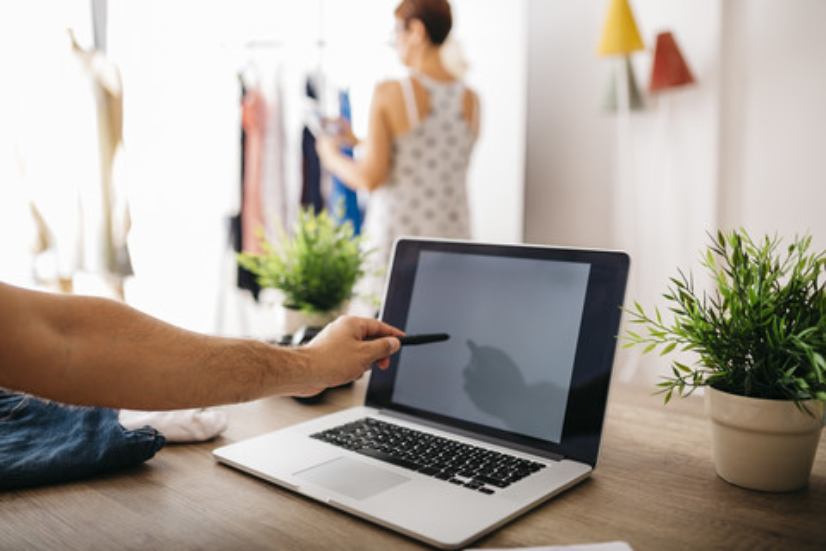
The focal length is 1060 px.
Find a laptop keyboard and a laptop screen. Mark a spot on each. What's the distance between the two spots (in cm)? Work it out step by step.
Laptop keyboard: at (431, 455), depth ≈ 138.0 cm
Laptop screen: at (506, 340), depth ≈ 145.7 cm
Offset across the image ≈ 17.9 cm
Depth offset = 145.7 - 138.0 = 7.7 cm
Distance = sqrt(offset across the image^2 + depth offset^2) = sqrt(17.9^2 + 7.7^2) = 19.5 cm
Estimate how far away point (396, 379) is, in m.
1.527
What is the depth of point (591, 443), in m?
1.373
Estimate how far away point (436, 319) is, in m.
1.521
